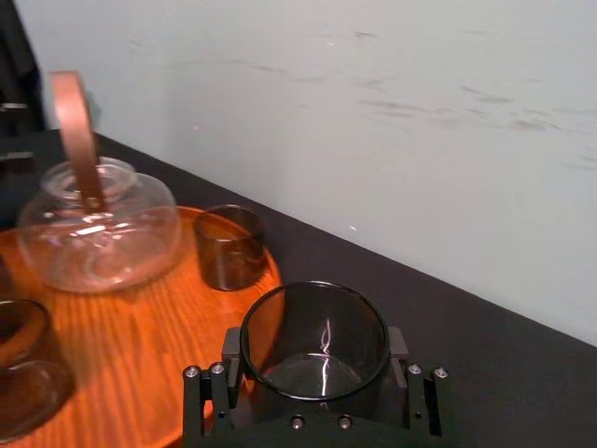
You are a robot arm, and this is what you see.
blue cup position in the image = Not in frame.
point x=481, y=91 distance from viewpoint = 30.1 centimeters.
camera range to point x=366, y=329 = 18.4 centimeters.
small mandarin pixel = No small mandarin in this image.
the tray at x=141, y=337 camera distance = 30.1 centimeters.
